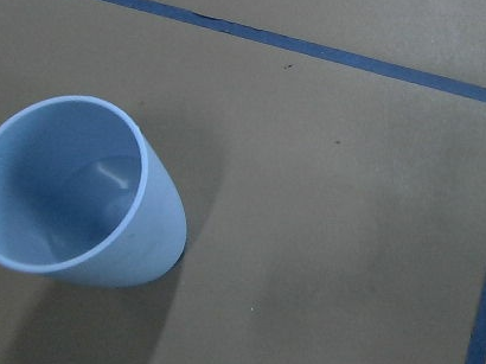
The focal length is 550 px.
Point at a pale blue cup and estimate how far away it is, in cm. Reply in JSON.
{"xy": [74, 200], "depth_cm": 30.4}
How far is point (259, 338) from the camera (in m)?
0.298
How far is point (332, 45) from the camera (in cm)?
37.1
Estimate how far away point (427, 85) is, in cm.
35.4
